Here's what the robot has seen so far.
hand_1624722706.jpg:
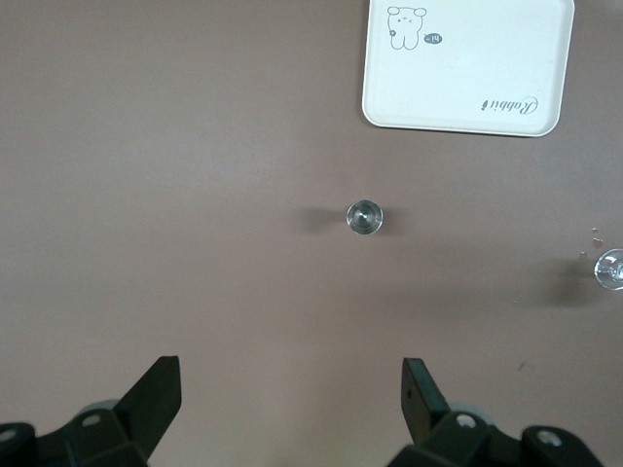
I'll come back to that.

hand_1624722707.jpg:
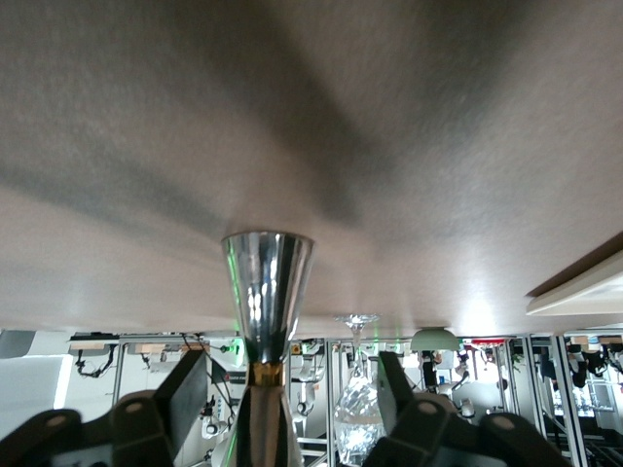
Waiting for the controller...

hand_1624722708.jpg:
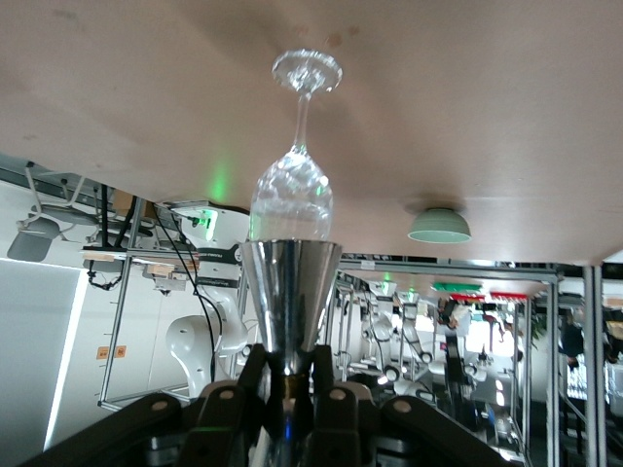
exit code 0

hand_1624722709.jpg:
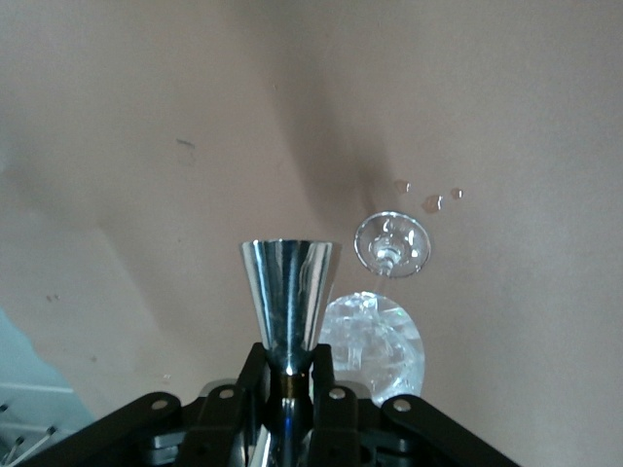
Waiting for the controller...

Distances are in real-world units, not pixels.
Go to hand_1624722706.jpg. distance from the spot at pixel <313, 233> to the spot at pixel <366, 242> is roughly 9 cm
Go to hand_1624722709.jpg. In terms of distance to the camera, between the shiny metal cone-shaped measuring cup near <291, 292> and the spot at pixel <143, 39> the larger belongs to the spot at pixel <143, 39>.
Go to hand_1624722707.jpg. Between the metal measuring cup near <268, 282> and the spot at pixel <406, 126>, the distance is 9 cm.
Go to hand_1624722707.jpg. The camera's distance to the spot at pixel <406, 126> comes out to 8 cm.
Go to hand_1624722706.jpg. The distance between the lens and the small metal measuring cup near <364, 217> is 62 cm.
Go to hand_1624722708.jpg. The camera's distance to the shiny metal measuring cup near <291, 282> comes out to 13 cm.
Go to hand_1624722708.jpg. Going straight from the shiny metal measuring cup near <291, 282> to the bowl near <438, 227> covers 71 cm.
